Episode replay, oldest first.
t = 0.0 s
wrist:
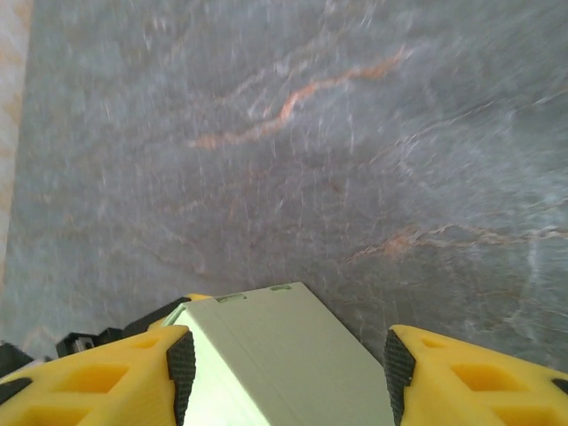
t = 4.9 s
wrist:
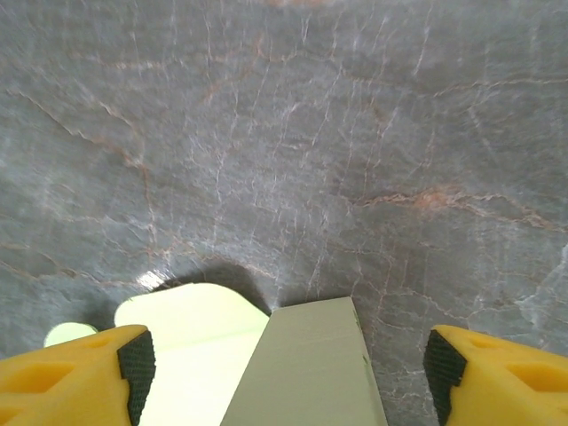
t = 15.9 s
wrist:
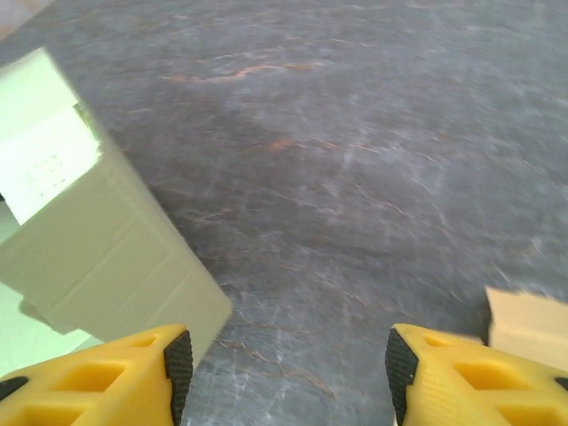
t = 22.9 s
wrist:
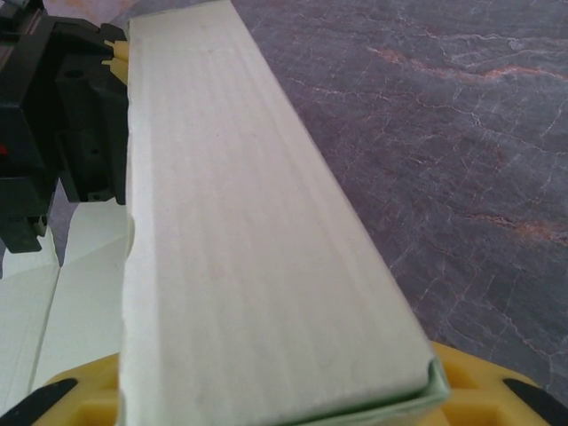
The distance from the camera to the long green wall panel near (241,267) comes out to 52 millimeters.
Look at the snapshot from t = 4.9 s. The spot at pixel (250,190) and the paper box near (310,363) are 97 millimeters apart.
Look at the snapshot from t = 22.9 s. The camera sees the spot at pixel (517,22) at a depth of 238 millimeters.
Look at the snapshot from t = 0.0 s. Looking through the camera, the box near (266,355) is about 145 millimeters away.
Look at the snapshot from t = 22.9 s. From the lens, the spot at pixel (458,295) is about 171 millimeters away.
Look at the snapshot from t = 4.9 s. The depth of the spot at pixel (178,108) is 186 millimeters.
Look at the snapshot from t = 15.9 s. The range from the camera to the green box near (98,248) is 112 millimeters.
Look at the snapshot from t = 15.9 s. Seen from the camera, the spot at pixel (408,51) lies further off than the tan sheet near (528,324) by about 155 millimeters.
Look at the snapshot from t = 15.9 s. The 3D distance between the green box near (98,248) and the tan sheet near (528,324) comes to 190 millimeters.
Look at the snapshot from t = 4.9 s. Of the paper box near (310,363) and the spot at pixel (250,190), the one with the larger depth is the spot at pixel (250,190).
